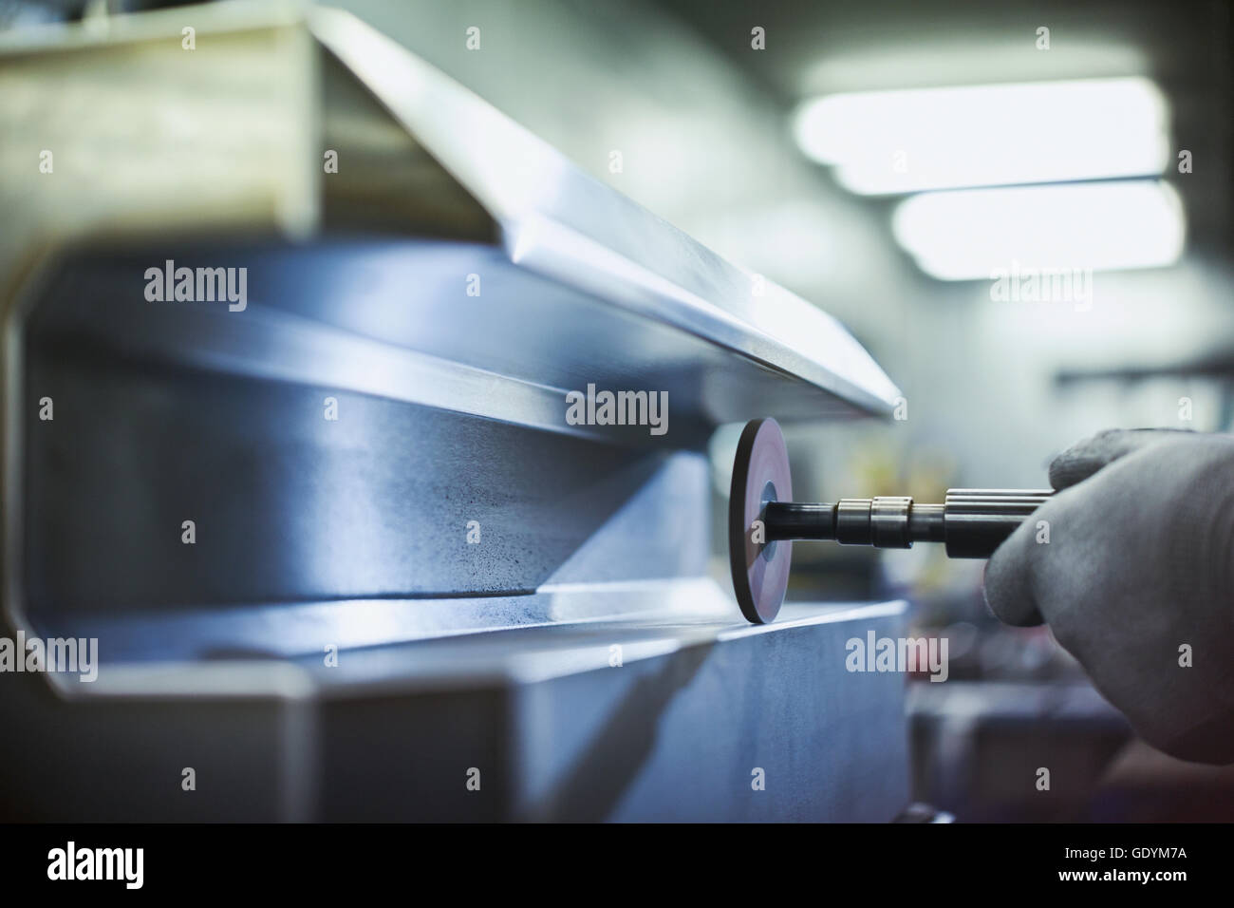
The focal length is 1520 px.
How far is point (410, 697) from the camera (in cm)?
27.0
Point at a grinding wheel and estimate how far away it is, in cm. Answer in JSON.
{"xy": [748, 508], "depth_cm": 37.0}
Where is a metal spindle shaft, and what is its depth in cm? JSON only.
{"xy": [911, 519], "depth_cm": 36.6}
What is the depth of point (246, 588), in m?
0.31
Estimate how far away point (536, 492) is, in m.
0.38
